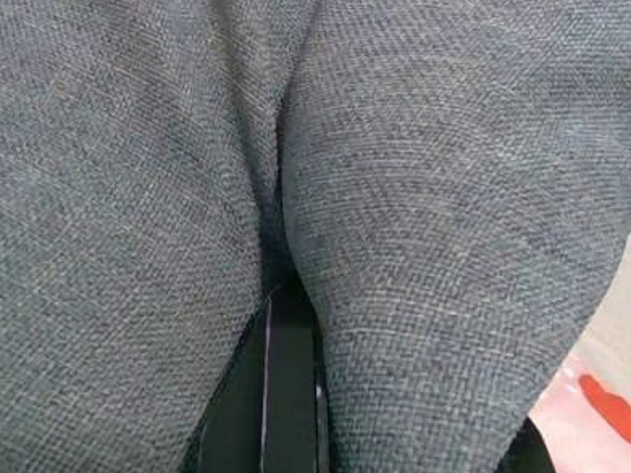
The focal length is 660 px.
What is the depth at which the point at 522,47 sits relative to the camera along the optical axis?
0.096m

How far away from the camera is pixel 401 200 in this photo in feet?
0.265

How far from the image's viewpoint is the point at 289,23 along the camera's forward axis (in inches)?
4.34

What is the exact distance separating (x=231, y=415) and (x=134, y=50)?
2.45 inches

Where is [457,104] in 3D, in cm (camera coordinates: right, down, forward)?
(1.9, -1.8, 8.9)

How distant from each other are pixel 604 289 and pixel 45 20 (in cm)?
9.2

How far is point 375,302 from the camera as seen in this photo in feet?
0.242

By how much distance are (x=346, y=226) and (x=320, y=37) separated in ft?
0.119

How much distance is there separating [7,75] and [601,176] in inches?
3.39

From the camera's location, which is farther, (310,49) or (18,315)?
(310,49)

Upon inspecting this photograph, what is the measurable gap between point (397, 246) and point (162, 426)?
0.114 feet

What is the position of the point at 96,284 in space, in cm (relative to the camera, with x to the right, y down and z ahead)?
(-2.8, 0.6, 8.4)

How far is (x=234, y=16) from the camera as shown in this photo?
4.29 inches

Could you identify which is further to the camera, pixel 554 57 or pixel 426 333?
pixel 554 57

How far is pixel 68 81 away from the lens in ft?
0.322

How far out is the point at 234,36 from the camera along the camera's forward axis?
108mm

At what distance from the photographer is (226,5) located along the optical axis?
4.36 inches

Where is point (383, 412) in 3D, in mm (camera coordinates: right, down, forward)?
(7, 17, 67)

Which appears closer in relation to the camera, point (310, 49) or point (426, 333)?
point (426, 333)

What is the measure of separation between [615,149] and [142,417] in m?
0.073

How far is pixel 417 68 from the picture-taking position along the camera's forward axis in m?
0.093
